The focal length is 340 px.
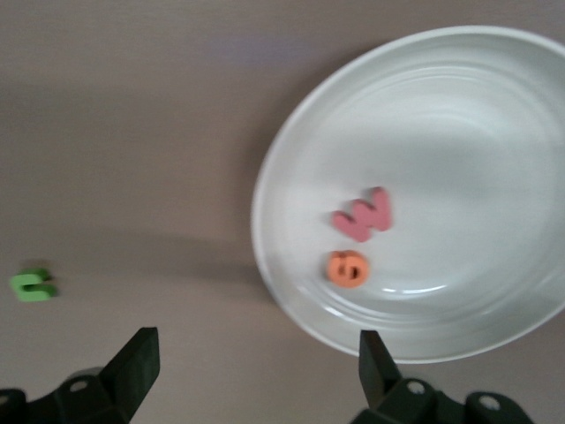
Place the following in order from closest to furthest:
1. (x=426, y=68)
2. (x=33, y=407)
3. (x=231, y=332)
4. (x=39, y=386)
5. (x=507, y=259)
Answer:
(x=33, y=407) < (x=426, y=68) < (x=507, y=259) < (x=231, y=332) < (x=39, y=386)

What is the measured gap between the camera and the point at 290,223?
207mm

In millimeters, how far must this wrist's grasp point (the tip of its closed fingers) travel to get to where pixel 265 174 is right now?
81

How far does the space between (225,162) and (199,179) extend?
21mm

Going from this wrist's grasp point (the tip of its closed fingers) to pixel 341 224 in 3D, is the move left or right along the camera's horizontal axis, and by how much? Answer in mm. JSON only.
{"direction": "right", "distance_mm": 45}

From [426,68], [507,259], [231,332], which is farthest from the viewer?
[231,332]

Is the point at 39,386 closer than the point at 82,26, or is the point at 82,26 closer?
the point at 82,26

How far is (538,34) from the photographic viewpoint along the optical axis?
0.553 feet

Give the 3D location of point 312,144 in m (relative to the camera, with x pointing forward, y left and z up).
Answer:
(0.188, -0.016, 0.038)

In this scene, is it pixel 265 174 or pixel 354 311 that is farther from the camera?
pixel 354 311

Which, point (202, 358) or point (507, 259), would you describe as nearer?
point (507, 259)

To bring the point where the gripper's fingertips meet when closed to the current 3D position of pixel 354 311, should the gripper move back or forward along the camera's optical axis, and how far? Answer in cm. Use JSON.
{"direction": "forward", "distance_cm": 6.9}

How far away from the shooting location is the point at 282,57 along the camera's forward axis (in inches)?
7.06

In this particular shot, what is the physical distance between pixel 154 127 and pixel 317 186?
10.1 centimetres

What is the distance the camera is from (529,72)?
163 millimetres

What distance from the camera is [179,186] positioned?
0.212 meters

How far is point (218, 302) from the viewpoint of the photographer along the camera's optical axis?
0.247 meters

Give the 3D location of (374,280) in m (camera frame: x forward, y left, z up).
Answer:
(0.227, -0.060, -0.045)

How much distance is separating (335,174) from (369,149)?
2.4cm

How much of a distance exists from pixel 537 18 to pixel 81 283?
31.9 cm

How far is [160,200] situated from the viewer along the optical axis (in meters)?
0.217

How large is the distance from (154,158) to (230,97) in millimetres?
60

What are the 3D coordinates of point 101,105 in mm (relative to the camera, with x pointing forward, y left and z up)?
(195, 106, 62)

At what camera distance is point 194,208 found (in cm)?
21.7

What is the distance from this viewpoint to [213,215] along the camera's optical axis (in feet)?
0.718

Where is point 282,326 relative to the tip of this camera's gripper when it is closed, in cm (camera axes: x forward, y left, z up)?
(8.9, -1.0, -2.4)

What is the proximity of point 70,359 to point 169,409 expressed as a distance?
94 mm
